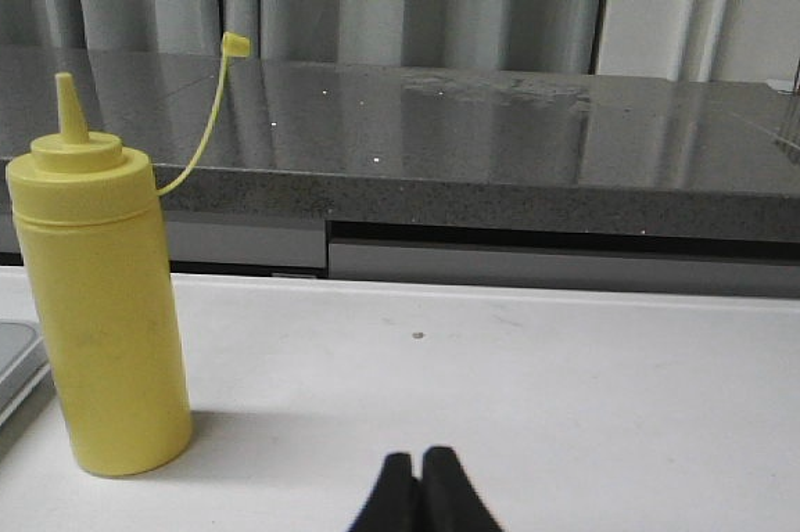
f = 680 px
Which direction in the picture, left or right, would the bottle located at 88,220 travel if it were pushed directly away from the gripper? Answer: left
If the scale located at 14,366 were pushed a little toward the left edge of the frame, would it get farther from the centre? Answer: yes
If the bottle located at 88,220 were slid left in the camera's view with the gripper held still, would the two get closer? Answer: no
